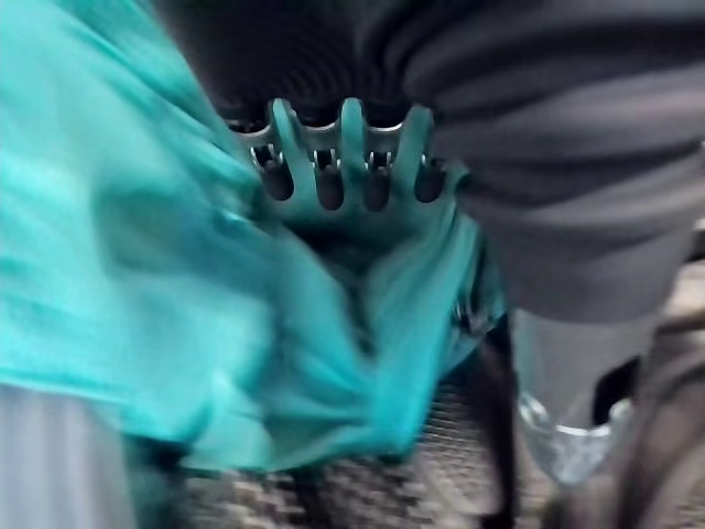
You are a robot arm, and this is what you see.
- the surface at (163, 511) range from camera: 0.105m
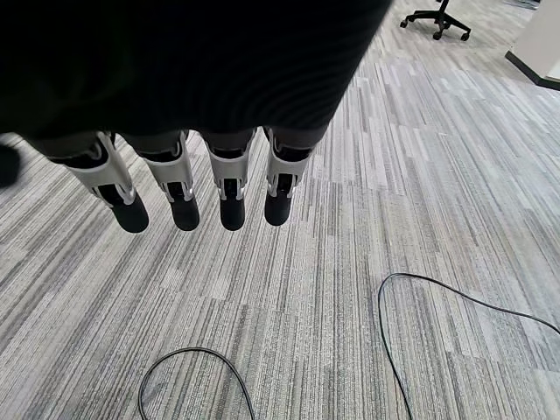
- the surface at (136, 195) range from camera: 0.131m
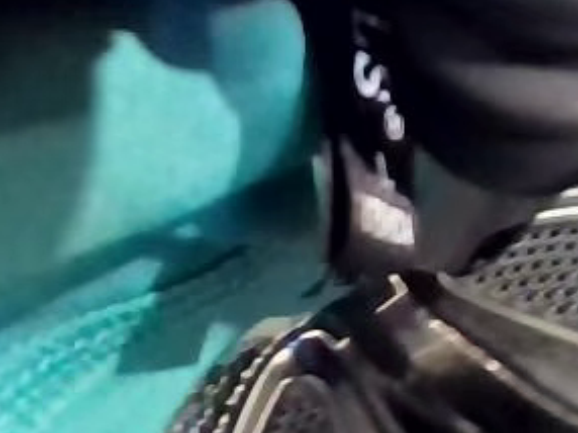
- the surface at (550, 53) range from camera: 0.095m
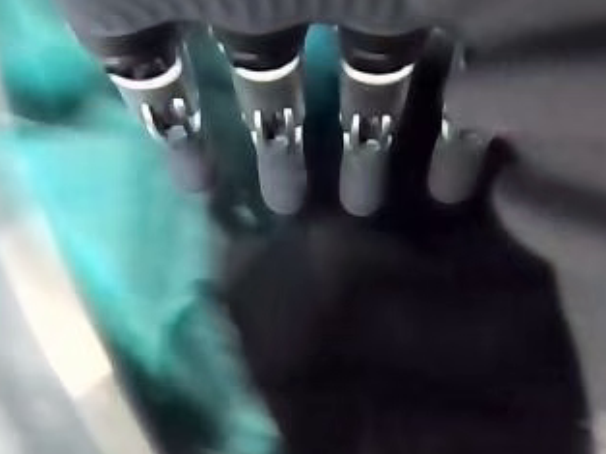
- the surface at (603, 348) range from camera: 0.065m
